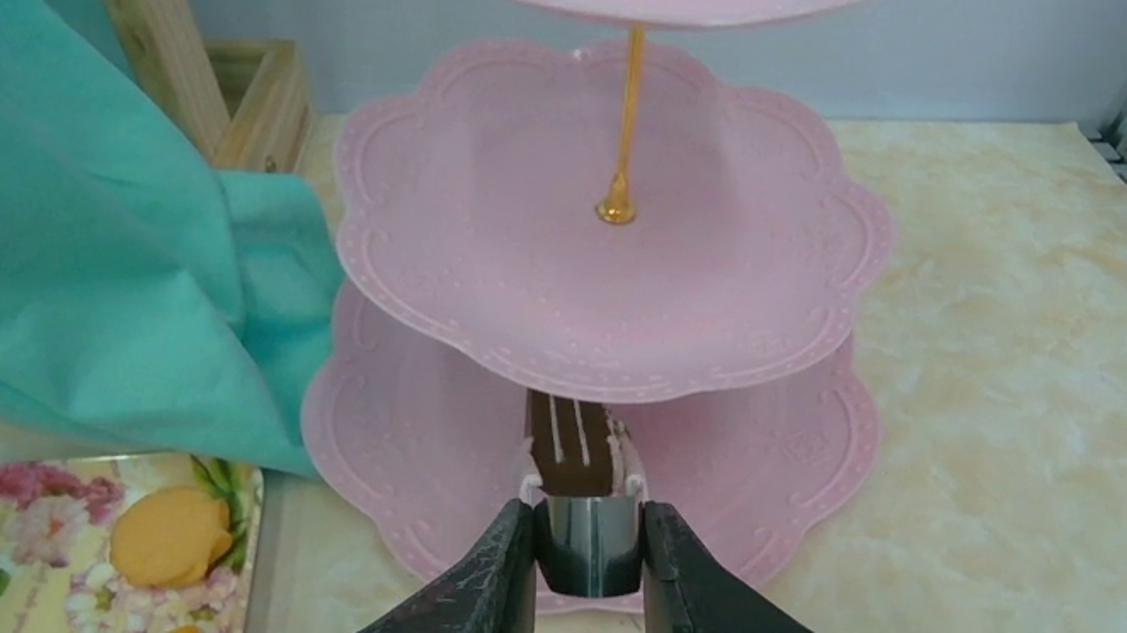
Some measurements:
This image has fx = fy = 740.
[INFO] the brown snack near column 169, row 531 depth: 28 cm.
[INFO] the brown snack near column 169, row 531 width: 4 cm.
